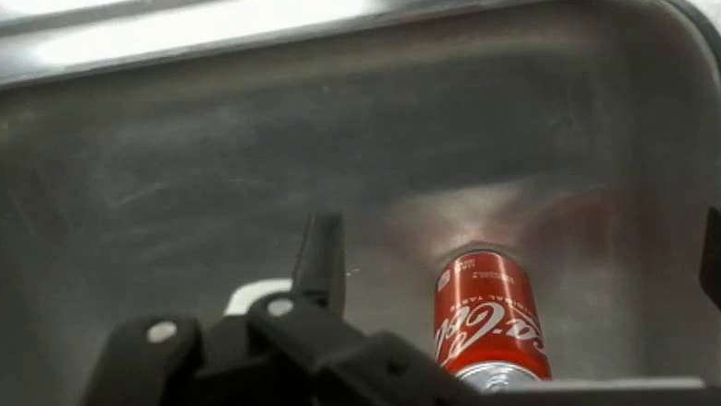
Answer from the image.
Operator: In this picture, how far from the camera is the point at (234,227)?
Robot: I'd estimate 38.9 cm.
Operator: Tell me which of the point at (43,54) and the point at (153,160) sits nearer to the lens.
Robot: Closer: the point at (43,54)
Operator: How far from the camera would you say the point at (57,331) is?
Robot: Roughly 41.0 cm.
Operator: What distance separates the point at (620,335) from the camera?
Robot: Roughly 38.4 cm from the viewpoint.
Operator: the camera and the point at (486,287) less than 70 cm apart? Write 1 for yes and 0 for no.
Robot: 1
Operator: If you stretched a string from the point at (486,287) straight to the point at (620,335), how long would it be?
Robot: It's about 9.0 cm.
